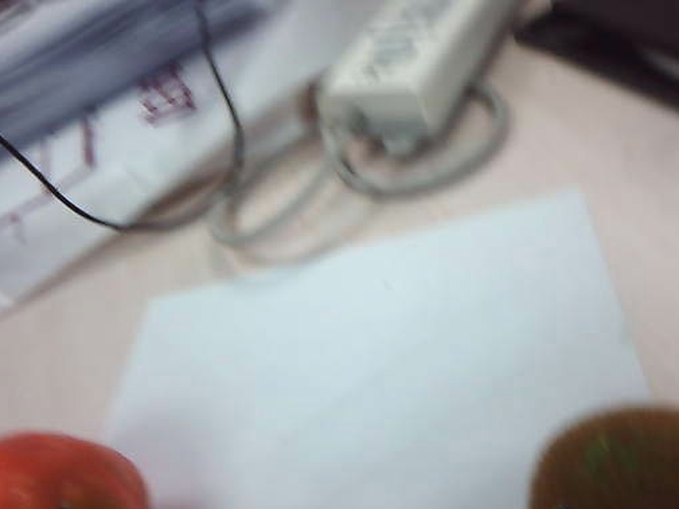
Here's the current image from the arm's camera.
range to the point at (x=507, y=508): 17.3 cm
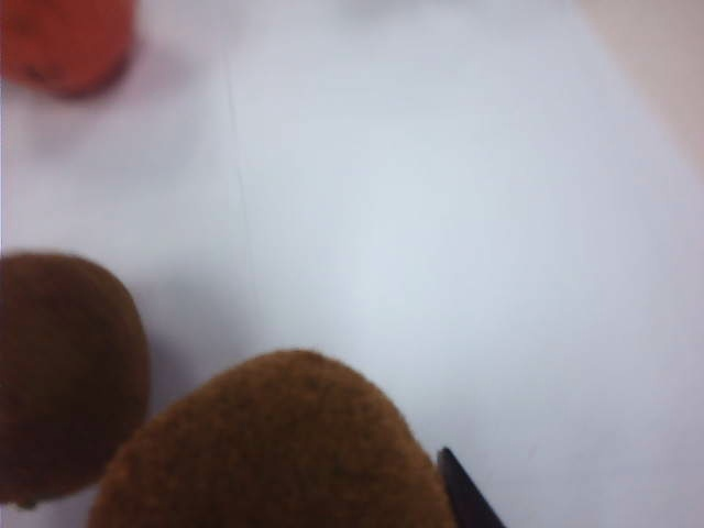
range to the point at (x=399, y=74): 22.8 cm
